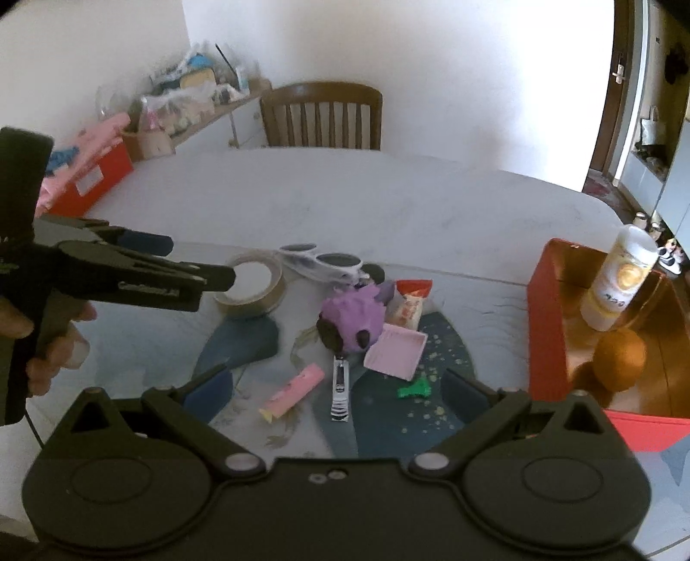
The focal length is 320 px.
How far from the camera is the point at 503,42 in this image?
2.335ft

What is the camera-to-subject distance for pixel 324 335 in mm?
262

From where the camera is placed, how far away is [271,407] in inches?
9.00

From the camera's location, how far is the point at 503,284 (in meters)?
0.31

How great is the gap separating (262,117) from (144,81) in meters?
0.48

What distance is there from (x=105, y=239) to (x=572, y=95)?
1337 mm

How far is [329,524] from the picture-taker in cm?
4.2

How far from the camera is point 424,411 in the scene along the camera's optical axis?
0.757 ft

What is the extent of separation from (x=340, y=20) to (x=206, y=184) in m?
0.83

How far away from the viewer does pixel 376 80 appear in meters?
0.96

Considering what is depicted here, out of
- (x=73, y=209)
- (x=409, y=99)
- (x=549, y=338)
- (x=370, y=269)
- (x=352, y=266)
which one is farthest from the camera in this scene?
(x=409, y=99)

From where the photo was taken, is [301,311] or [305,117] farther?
[305,117]

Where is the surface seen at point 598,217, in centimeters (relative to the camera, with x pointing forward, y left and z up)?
(39.4, -43.6, 13.0)

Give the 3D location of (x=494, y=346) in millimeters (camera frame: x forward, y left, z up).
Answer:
(264, -142, -46)

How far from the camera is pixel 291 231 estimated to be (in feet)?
1.31

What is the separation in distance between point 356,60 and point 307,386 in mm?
1125

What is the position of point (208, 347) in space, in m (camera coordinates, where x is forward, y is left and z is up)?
(0.286, 0.123, -0.049)

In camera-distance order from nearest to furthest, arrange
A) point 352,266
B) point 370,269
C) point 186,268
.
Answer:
point 186,268 → point 352,266 → point 370,269

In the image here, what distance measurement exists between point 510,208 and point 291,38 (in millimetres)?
1025

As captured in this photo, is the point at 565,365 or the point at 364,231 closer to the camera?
the point at 565,365

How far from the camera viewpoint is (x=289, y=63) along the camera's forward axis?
96.5 cm

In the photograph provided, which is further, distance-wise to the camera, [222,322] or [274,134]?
[274,134]

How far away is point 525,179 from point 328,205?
35.2 centimetres
